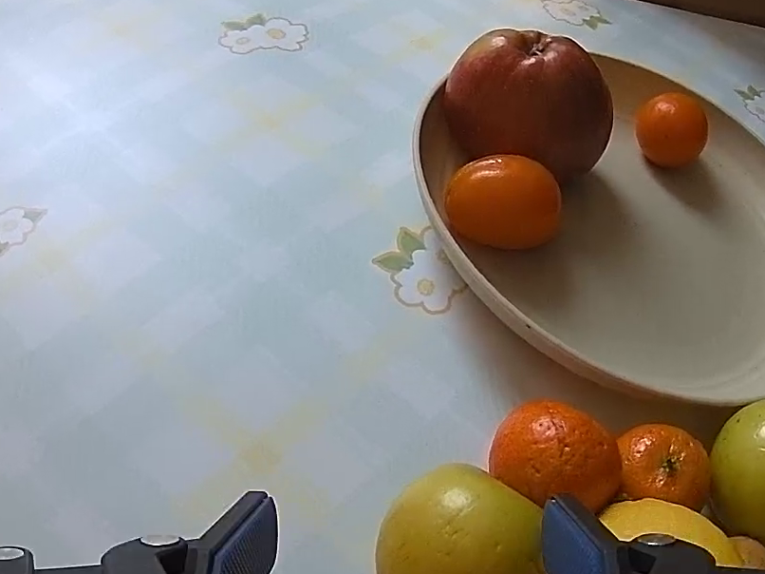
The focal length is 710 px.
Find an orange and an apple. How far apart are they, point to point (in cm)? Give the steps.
Orange: pixel (502, 200), depth ~ 24.6 cm
Apple: pixel (523, 93), depth ~ 25.3 cm
Offset in the image plane ~ 4.4 cm
Depth offset = 25.3 - 24.6 = 0.7 cm
Total distance = sqrt(offset in the image plane**2 + depth offset**2) = sqrt(4.4**2 + 0.7**2) = 4.5 cm
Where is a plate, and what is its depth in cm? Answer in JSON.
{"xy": [697, 282], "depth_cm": 28.1}
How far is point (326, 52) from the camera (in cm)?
32.7
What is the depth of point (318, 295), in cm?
24.5
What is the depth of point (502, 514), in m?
0.165
